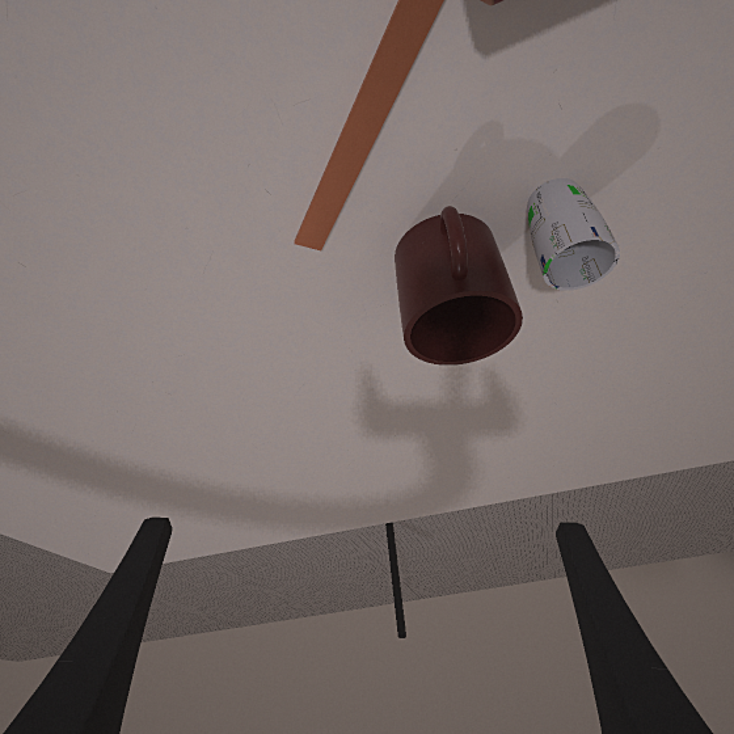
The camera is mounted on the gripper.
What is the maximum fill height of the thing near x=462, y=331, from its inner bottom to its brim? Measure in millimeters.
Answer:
69
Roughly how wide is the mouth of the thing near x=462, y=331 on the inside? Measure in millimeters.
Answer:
72
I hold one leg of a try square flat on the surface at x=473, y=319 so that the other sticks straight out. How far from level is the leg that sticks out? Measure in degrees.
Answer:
2
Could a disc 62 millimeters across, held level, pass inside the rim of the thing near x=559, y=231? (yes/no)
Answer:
no
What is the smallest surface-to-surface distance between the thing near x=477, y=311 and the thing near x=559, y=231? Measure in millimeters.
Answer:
20
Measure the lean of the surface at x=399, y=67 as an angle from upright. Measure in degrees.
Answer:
90
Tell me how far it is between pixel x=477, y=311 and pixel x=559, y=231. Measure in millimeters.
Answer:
95
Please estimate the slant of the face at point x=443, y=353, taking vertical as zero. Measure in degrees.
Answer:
1
